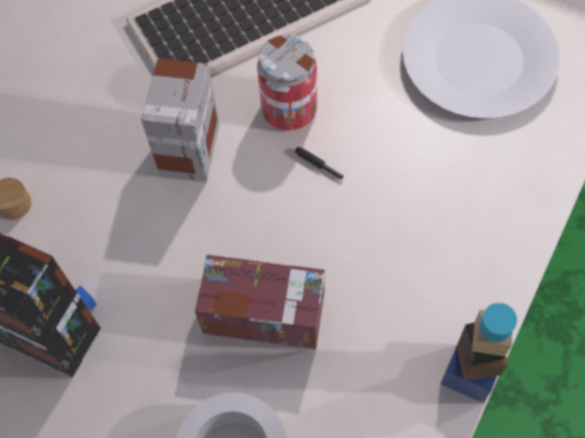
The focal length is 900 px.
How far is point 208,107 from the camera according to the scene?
104.9cm

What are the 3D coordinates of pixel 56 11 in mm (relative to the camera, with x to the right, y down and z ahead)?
(-318, -279, 1216)

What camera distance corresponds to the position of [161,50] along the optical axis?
1161 mm

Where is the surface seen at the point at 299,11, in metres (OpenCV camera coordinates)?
(0.009, -0.271, 1.183)

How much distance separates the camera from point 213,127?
3.574 feet

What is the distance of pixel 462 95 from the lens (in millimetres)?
1130

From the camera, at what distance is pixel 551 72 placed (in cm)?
112.8

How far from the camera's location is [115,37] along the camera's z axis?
1194 millimetres

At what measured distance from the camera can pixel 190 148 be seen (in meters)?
1.024

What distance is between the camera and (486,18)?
3.875 feet

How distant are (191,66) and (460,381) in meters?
0.456

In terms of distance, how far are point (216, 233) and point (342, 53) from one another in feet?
0.986

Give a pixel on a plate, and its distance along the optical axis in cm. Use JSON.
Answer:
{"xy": [481, 54], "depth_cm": 116.0}
